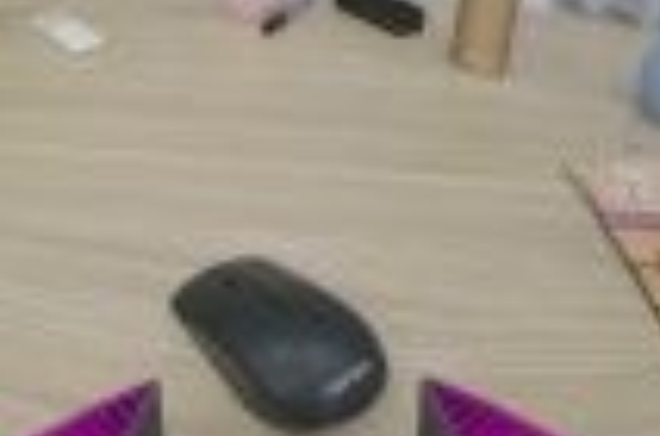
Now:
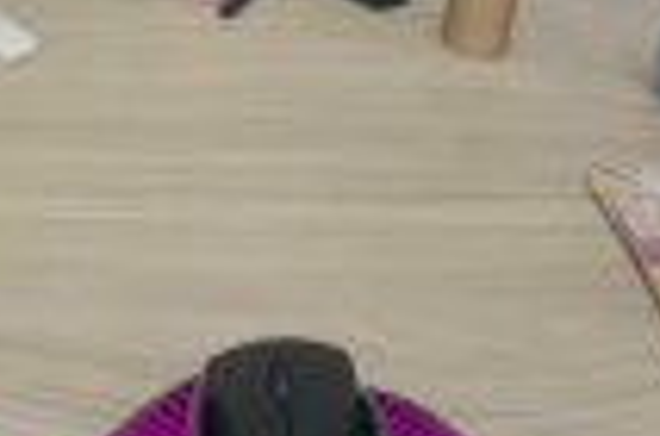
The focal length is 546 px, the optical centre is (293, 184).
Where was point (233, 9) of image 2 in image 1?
[272, 27]
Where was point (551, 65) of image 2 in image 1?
[544, 84]
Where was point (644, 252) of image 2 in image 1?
[612, 219]
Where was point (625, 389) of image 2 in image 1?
[590, 311]
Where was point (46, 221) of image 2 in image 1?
[117, 164]
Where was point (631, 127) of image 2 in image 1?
[611, 133]
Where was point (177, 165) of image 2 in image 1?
[226, 133]
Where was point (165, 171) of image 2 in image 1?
[215, 137]
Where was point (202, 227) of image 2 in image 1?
[245, 175]
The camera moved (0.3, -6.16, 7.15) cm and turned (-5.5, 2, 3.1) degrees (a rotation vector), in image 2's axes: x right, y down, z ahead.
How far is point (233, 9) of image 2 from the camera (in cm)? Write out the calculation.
Same point in image 1: (272, 27)
Lens distortion: too large to triangulate
Depth ≈ 49.3 cm
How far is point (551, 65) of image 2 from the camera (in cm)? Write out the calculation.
Same point in image 1: (544, 84)
Lens distortion: too large to triangulate
Depth ≈ 46.0 cm
